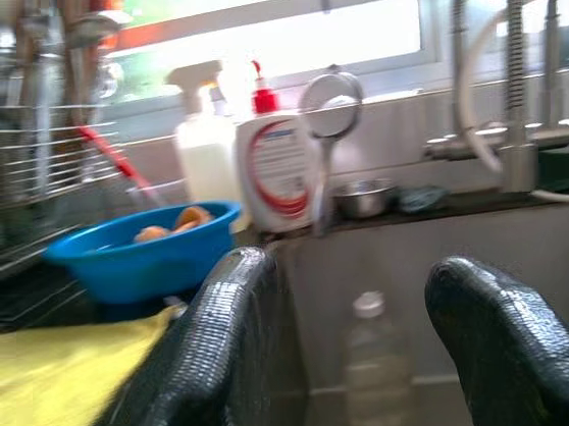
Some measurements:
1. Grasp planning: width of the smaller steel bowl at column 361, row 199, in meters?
0.07 m.
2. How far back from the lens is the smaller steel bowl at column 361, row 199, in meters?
0.47 m.
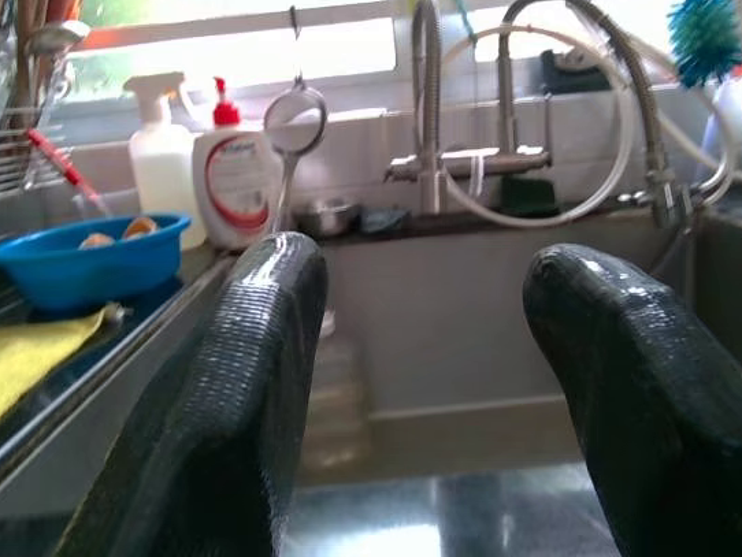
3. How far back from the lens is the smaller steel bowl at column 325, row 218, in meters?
0.62 m.
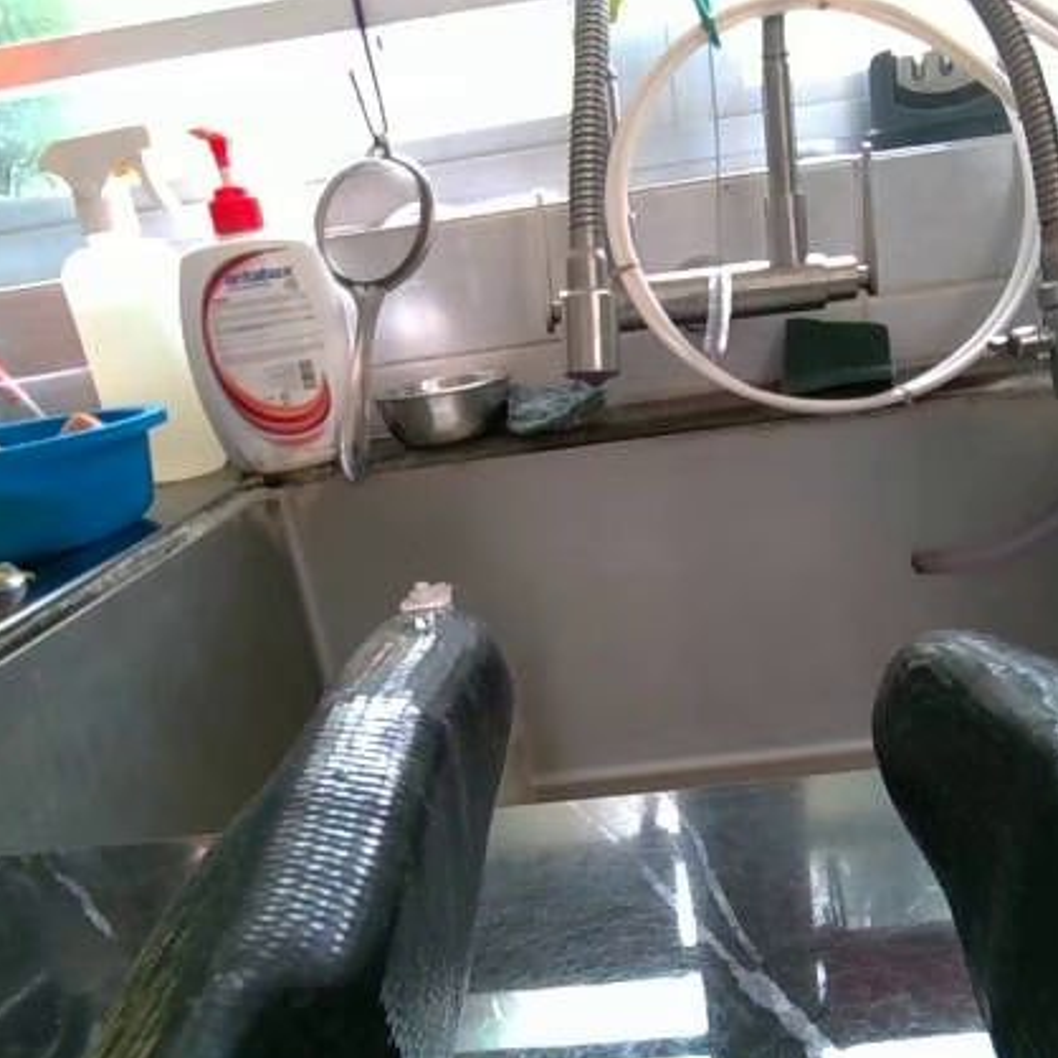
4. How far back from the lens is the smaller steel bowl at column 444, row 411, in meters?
0.59 m.
